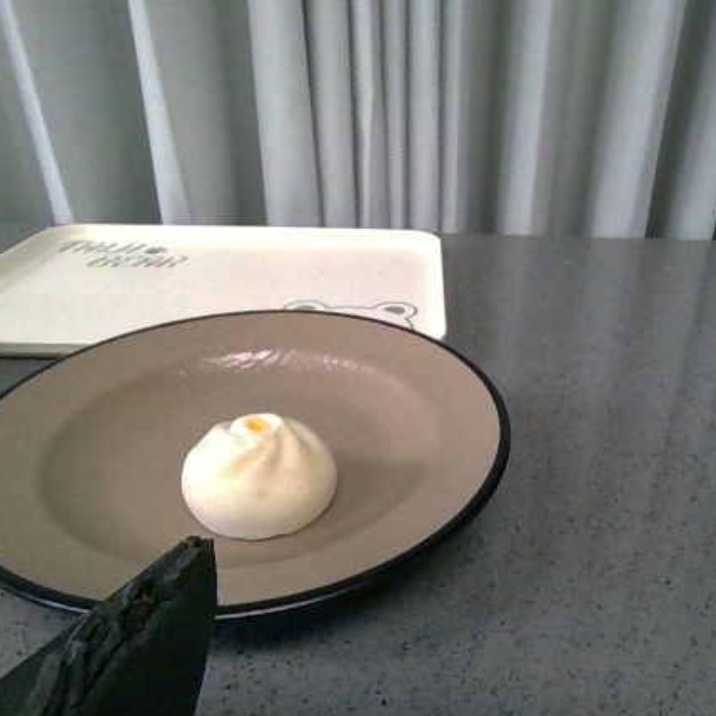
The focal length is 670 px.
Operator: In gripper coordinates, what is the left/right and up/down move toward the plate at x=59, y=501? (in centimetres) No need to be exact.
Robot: It's 15 cm left and 9 cm down.
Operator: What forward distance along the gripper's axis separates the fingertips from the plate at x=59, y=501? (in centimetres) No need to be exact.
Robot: Around 13 cm to go.
